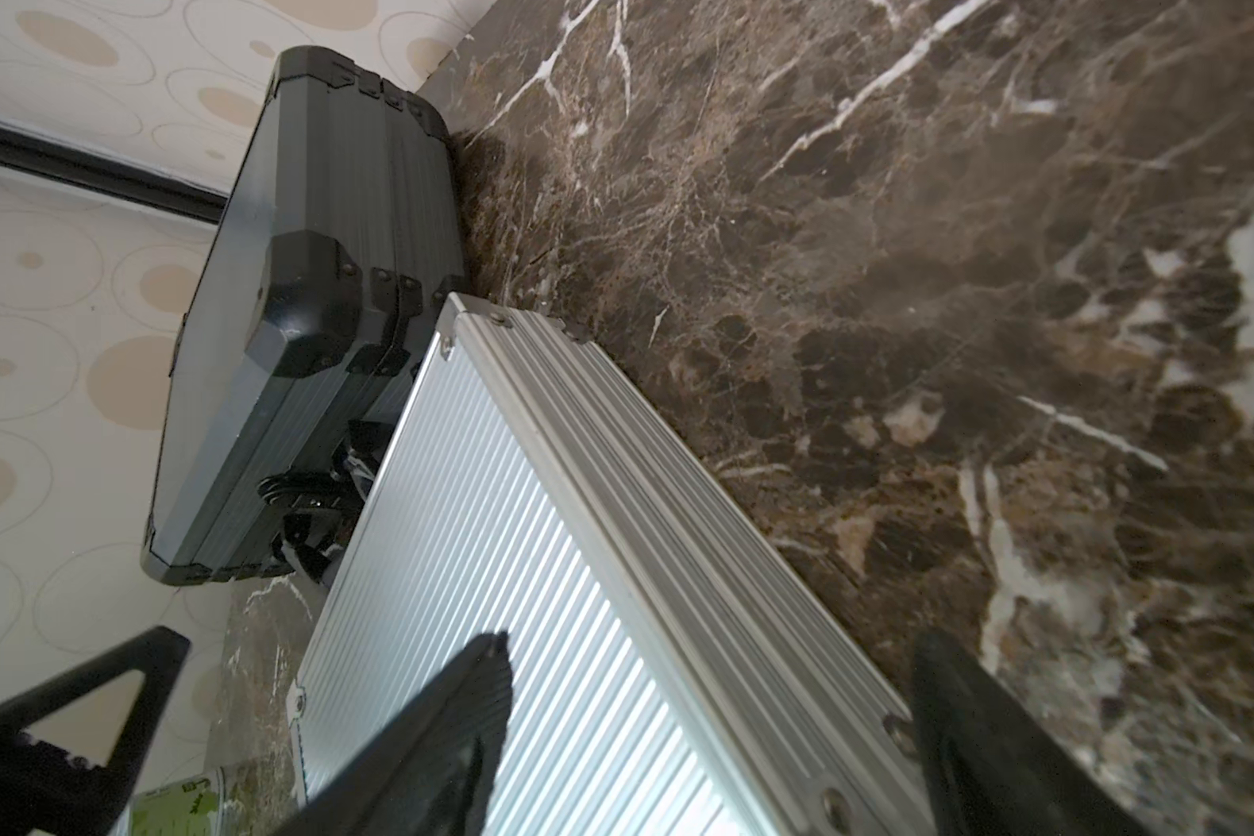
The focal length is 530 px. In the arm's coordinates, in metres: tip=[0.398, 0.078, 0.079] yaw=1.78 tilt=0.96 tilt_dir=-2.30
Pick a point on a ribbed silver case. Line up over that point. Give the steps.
Ribbed silver case: pixel (703, 705)
Going straight down, the gripper lands at: (873, 608)
Error right in the picture: about -0.008 m
Error up in the picture: about -0.010 m
Picture right, in the arm's axes = (cos(yaw), sin(yaw)) = (cos(1.78), sin(1.78)) = (-0.208, 0.978)
Picture up, in the arm's axes = (-sin(yaw), cos(yaw)) = (-0.978, -0.208)
Move = error right * picture right + error up * picture up = -0.008 * (-0.208, 0.978) + (-0.010) * (-0.978, -0.208) = (0.011, -0.006) m
Goal = tip + move = (0.398, 0.078) + (0.011, -0.006) = (0.409, 0.072) m
Length of the move = sqrt(0.011^2 + (-0.006)^2) = 0.013 m
Lined up before the move (within 0.02 m)? 0.013 < 0.02, so yes
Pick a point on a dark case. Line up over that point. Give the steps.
Dark case: pixel (332, 271)
Going straight down, the gripper lands at: (873, 608)
Error right in the picture: about -0.224 m
Error up in the picture: about 0.125 m
Picture right, in the arm's axes = (cos(yaw), sin(yaw)) = (cos(1.78), sin(1.78)) = (-0.208, 0.978)
Picture up, in the arm's axes = (-sin(yaw), cos(yaw)) = (-0.978, -0.208)
Move = error right * picture right + error up * picture up = -0.224 * (-0.208, 0.978) + 0.125 * (-0.978, -0.208) = (-0.076, -0.245) m
Goal = tip + move = (0.398, 0.078) + (-0.076, -0.245) = (0.322, -0.167) m
Length of the move = sqrt((-0.076)^2 + (-0.245)^2) = 0.257 m
Lined up before the move (within 0.02 m)? 0.257 >= 0.02, so no
